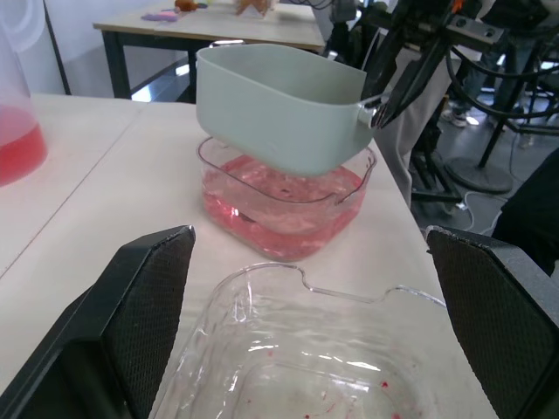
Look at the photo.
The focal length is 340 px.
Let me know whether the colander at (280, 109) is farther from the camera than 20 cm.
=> yes
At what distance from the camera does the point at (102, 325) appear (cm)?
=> 5.6
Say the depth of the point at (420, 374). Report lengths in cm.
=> 24.4
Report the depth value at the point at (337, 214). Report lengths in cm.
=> 32.7
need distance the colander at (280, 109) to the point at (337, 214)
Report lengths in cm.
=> 12.1
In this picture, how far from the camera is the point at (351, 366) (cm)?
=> 24.3
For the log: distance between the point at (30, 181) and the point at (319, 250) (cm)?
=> 34.2
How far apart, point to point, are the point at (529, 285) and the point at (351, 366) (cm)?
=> 20.4
